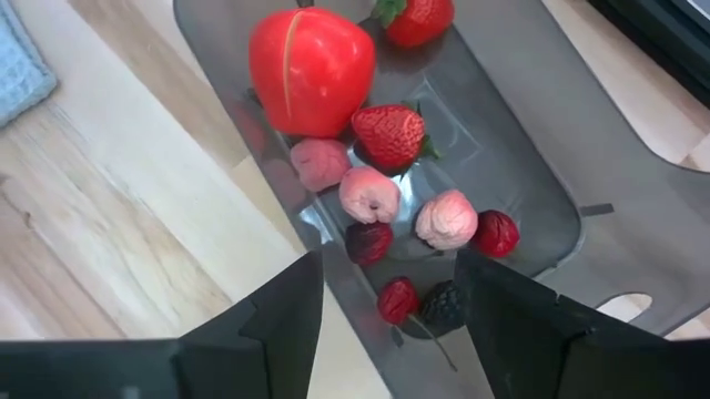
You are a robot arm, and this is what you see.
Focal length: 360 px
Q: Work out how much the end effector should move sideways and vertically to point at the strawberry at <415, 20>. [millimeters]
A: 19 right and 77 up
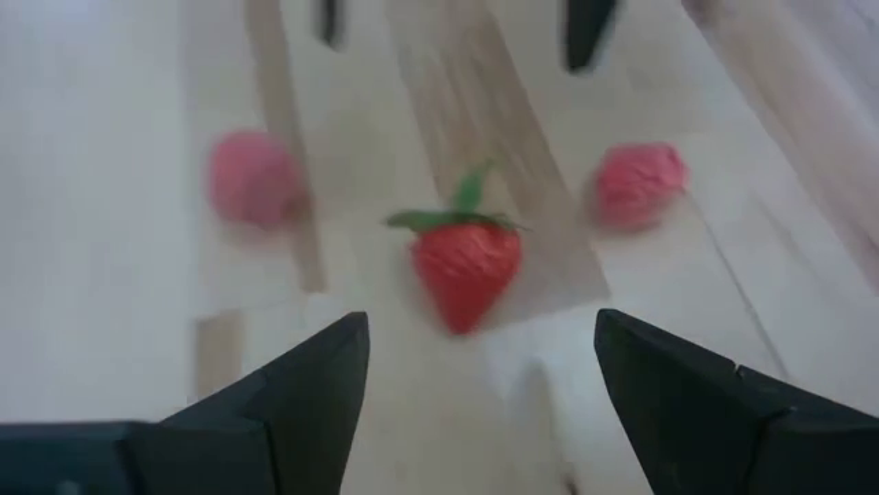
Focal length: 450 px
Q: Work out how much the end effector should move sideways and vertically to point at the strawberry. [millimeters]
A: 4 left and 12 up
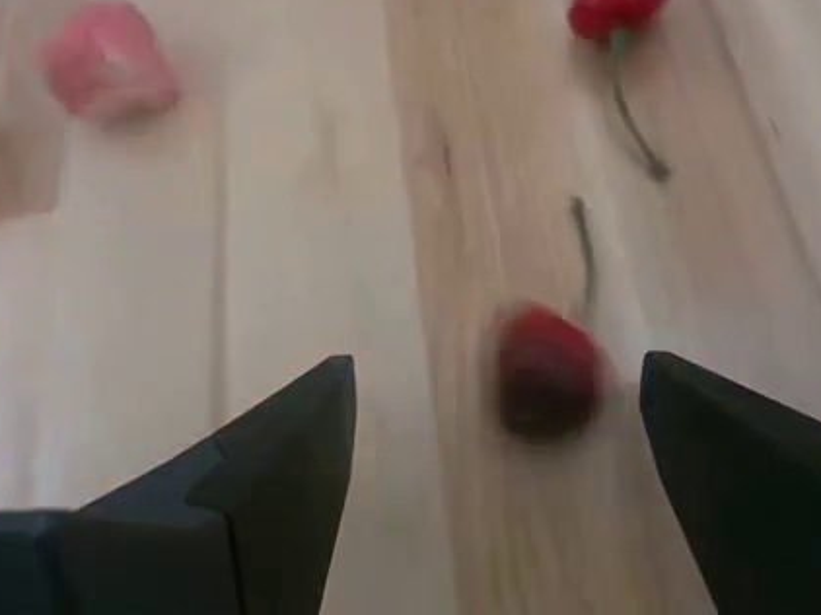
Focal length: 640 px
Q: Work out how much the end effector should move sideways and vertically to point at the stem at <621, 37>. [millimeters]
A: 30 right and 54 up
